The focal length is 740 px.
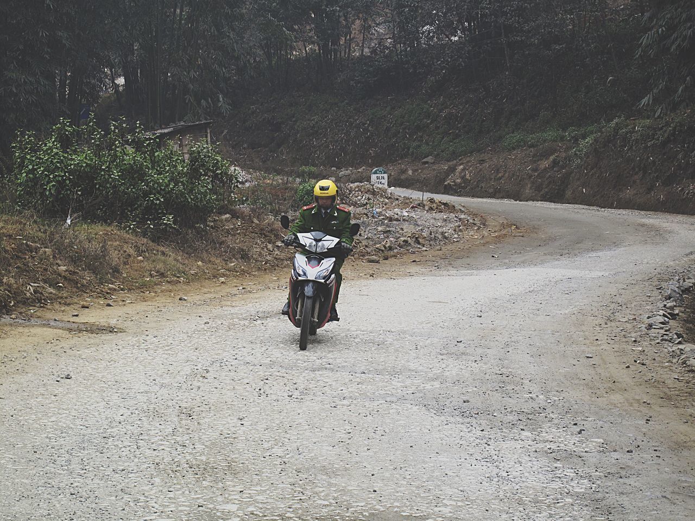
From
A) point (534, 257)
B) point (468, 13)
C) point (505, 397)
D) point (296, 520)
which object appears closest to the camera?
point (296, 520)

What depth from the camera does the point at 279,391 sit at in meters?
6.36

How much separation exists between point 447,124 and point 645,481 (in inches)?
1673

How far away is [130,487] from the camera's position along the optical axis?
4352mm

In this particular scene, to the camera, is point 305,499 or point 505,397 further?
point 505,397

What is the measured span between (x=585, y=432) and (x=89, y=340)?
17.6 feet

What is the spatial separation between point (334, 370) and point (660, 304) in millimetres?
5834

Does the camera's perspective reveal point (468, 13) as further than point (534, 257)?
Yes

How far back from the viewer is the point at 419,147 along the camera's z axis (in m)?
45.2

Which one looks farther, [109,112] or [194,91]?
[109,112]

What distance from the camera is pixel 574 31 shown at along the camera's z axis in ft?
130

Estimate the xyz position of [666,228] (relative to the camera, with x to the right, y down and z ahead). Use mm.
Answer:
(8878, -899, 20516)

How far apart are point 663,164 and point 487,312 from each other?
2038 centimetres

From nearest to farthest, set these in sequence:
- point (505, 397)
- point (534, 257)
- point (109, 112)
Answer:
point (505, 397), point (534, 257), point (109, 112)

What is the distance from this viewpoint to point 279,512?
4117mm

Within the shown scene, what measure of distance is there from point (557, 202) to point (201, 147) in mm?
19235

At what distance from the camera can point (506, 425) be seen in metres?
5.68

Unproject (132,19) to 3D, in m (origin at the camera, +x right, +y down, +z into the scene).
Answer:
(-10.36, -11.64, 35.56)

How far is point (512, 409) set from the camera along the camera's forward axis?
6086 mm

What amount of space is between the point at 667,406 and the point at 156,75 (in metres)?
38.0

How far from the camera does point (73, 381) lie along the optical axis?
21.2 ft

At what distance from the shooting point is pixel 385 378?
22.6 feet

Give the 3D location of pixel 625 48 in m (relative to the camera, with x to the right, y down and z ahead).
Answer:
(14.57, -11.10, 38.59)
